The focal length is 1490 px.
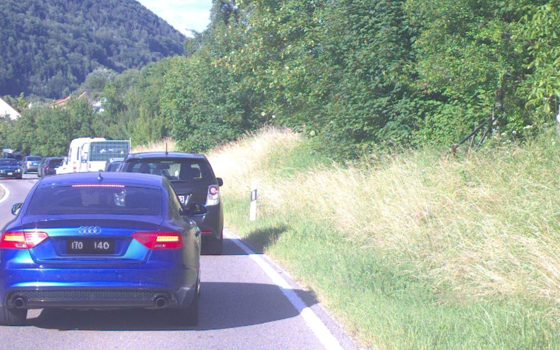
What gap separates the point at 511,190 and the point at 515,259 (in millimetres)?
9987

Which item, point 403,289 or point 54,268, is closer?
point 54,268

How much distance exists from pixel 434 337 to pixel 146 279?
95.5 inches

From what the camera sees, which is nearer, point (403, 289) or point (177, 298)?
point (177, 298)

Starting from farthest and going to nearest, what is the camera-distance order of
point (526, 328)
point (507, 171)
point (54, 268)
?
point (507, 171) → point (54, 268) → point (526, 328)

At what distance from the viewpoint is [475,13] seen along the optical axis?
2880 centimetres

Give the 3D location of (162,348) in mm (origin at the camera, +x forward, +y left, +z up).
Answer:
(12012, 950, -1387)

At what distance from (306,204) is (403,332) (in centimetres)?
2192

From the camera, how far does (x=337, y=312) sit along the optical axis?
1500 cm

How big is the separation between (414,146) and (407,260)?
2029 centimetres

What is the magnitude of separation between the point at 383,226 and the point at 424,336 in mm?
11841

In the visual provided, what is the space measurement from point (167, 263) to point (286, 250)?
10979mm

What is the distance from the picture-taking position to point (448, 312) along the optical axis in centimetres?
1365

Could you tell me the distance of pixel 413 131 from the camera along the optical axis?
134 feet

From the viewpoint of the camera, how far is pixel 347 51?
41031mm

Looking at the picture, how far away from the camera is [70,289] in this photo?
12.3 metres

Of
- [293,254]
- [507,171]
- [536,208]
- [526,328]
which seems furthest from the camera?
[507,171]

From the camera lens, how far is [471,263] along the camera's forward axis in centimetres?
1650

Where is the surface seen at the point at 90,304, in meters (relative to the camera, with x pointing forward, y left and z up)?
(12.37, 1.58, -1.06)

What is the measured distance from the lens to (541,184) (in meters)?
21.7

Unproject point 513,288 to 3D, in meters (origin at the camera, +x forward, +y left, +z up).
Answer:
(13.48, -2.12, -1.03)

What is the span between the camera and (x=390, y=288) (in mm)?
16305

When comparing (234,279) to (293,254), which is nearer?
(234,279)
